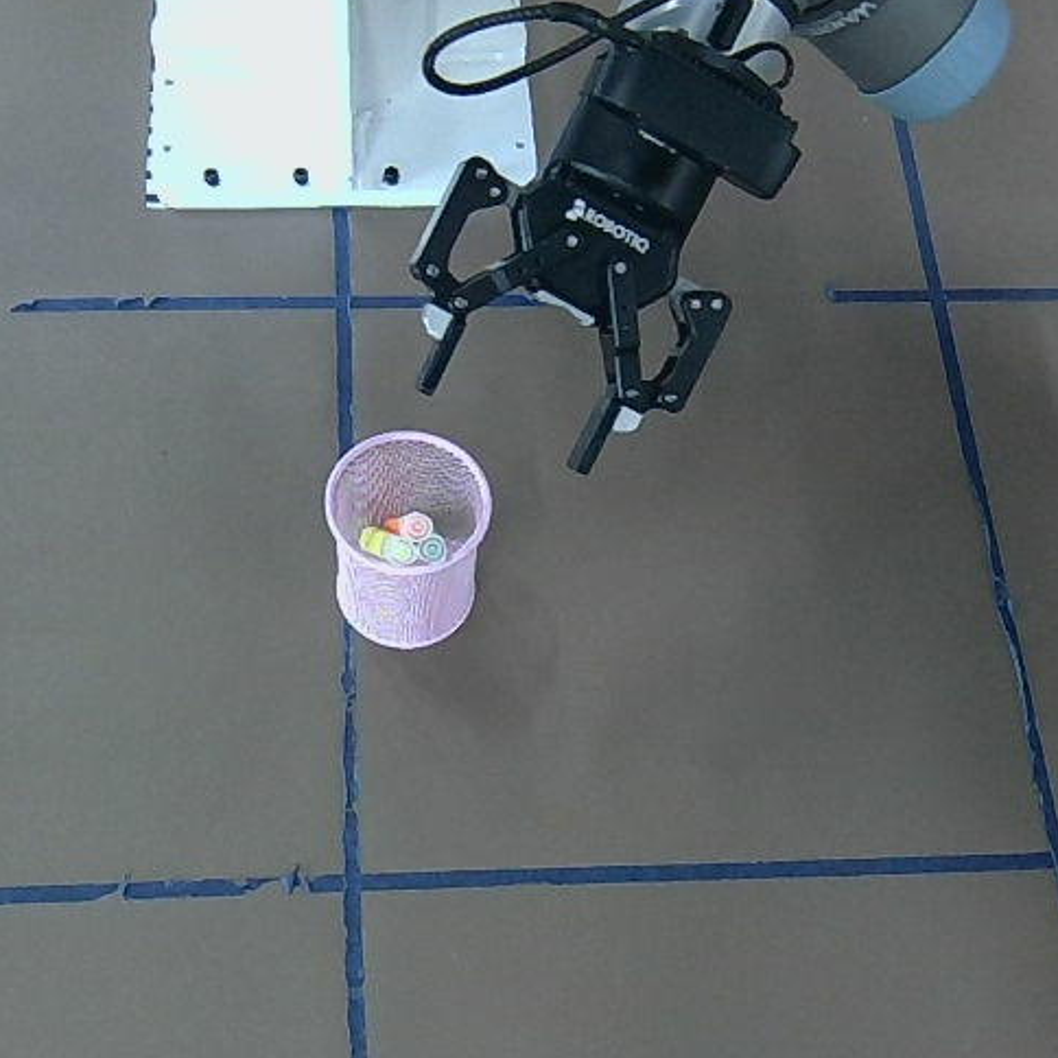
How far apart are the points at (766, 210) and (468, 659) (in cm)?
41.0
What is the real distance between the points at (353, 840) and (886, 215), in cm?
58.5
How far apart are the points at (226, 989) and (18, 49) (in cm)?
69.8
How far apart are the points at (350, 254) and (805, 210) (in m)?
0.32
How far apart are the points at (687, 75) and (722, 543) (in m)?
0.37
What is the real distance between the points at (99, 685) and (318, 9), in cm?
45.7
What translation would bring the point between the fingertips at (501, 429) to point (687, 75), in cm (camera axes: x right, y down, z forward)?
7.0, -11.9, -12.0
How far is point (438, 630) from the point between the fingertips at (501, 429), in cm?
19.6
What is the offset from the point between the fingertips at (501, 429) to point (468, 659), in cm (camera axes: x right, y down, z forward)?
-1.4, 10.4, 17.5
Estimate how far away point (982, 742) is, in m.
0.89
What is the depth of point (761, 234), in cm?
103.7
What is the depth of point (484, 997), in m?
0.81
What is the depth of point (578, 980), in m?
0.82
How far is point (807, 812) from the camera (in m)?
0.86
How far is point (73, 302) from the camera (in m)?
0.98
